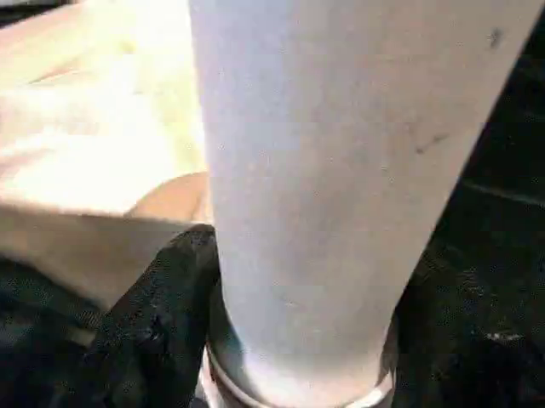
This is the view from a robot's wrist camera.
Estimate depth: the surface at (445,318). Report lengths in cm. Approximately 6.9 cm
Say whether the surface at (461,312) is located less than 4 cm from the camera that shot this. No
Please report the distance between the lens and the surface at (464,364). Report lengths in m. Approximately 0.064 m
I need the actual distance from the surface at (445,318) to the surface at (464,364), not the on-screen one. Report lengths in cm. Approximately 0.9 cm
